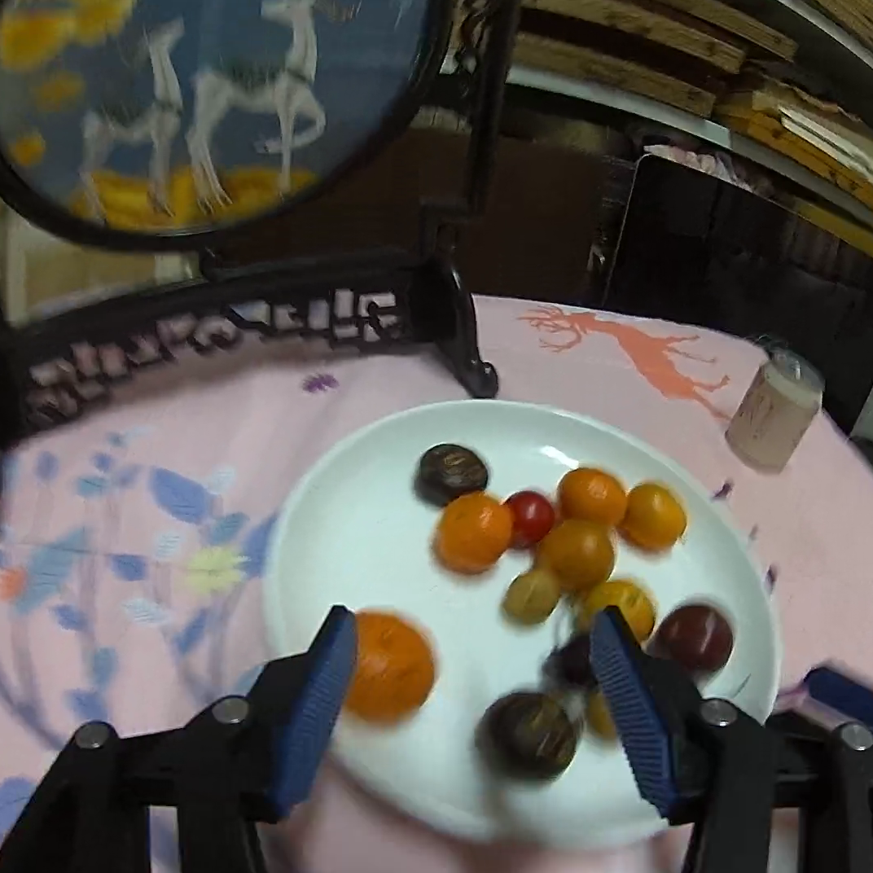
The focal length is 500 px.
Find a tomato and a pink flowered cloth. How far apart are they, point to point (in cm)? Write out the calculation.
Tomato: pixel (533, 511), depth ≈ 25.7 cm
Pink flowered cloth: pixel (112, 599), depth ≈ 20.1 cm
Difference in the image plane ≈ 21.8 cm
Depth difference = 25.7 - 20.1 = 5.6 cm
Straight-line distance = √(difference in the image plane² + depth difference²) = √(21.8² + 5.6²) = 22.5 cm
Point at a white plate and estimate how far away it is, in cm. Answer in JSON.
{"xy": [352, 540], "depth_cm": 24.6}
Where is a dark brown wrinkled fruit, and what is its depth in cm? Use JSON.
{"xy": [528, 735], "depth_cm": 16.9}
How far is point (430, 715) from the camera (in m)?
0.194
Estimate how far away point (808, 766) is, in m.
0.063
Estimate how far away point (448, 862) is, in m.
0.153
